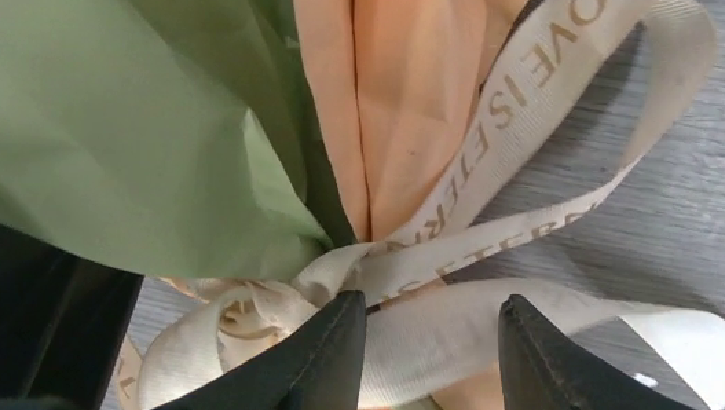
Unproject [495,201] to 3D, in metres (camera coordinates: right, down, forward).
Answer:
(0.042, -0.001, 0.181)

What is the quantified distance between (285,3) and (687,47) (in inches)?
4.13

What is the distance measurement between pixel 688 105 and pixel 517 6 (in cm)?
5.1

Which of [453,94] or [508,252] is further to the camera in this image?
[508,252]

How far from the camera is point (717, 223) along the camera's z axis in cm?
16.5

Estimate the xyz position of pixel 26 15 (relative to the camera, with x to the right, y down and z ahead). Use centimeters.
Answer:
(-4.9, -2.8, 9.6)

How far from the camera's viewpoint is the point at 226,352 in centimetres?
15.1

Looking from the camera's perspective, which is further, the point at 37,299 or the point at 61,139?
the point at 37,299

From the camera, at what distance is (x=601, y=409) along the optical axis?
0.07m

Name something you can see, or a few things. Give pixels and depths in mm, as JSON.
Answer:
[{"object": "beige ribbon", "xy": [524, 83], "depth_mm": 148}, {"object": "olive-green sheet", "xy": [70, 76], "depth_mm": 103}]

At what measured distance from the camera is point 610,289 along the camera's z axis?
0.594 ft

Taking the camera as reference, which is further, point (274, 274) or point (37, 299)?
point (274, 274)

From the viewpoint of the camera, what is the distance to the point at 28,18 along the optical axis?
97mm

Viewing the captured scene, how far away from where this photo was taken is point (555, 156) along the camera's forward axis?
6.76 inches

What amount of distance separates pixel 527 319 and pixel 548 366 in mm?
26

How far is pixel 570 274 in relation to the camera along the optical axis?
18.3 centimetres

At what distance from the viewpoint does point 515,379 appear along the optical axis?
10.8 cm

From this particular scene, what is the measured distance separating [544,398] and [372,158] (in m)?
0.09
